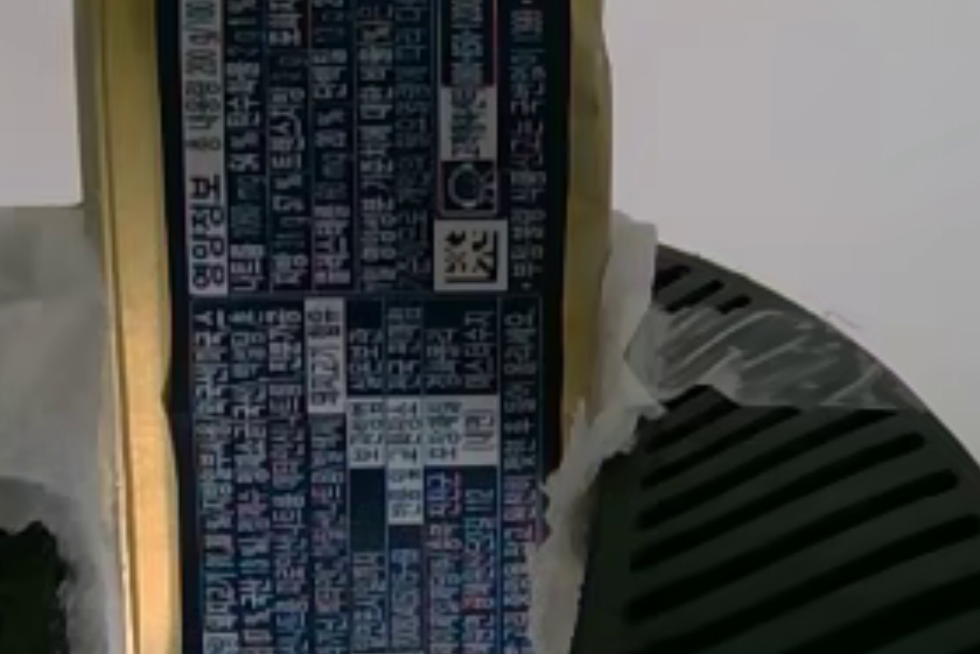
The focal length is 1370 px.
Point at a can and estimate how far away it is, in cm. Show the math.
Position in the image: (344, 92)
Endpoints: (110, 320), (593, 320)
Size in the image = 593 - 110 = 483 px
Physical size ~ 4.0 cm
Distance from the camera = focal length * physical size / size in the image = 1370 * 4.0 / 483 = 11.3 cm
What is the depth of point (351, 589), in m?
0.118
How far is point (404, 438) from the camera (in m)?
0.116
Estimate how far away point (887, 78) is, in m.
0.782
